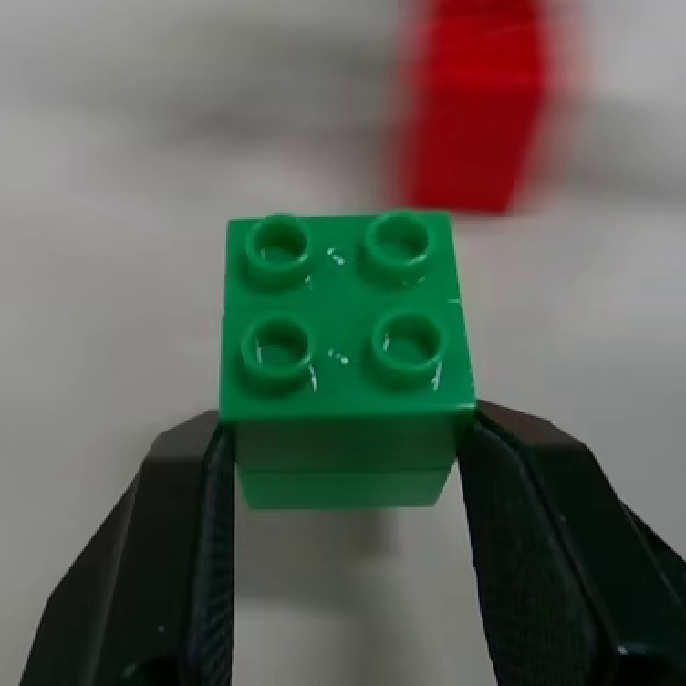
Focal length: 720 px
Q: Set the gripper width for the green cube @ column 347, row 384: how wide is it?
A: Something like 3.2 cm.
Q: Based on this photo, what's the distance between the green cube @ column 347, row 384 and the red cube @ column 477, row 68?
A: ~8.1 cm
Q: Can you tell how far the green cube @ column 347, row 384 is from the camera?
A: Roughly 9.2 cm.
